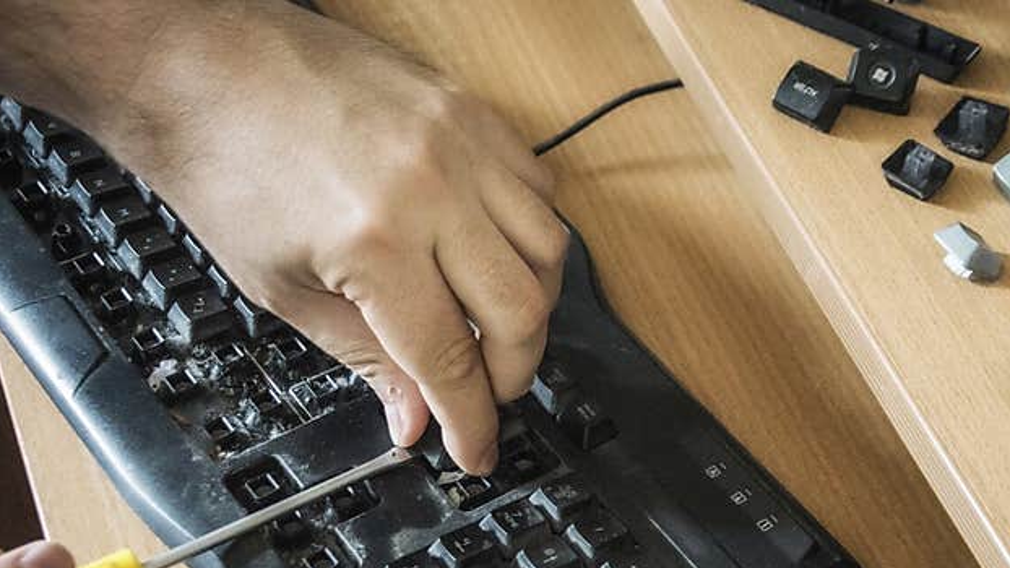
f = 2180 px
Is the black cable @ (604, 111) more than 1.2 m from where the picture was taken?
nope

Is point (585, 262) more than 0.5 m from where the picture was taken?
yep

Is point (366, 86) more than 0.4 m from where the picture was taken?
yep

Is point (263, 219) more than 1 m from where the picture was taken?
nope

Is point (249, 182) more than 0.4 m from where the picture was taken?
yep

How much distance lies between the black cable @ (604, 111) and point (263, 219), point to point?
about 201 mm

